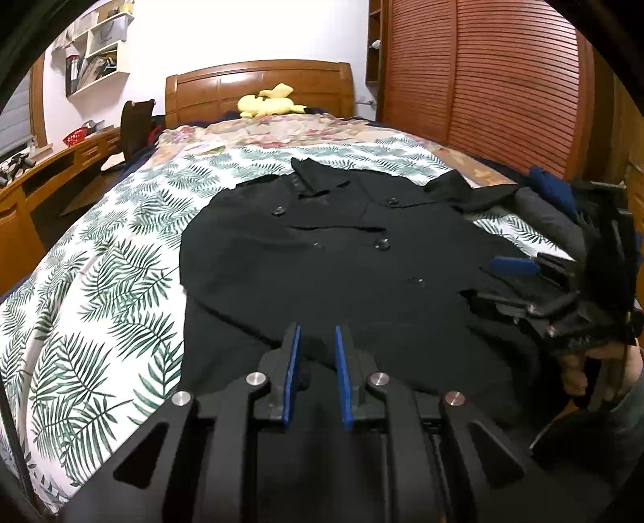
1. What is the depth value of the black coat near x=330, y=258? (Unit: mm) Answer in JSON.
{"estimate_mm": 305}
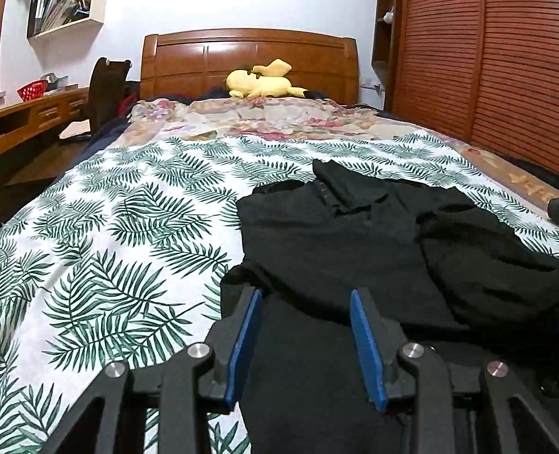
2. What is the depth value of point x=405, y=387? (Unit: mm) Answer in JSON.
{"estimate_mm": 61}
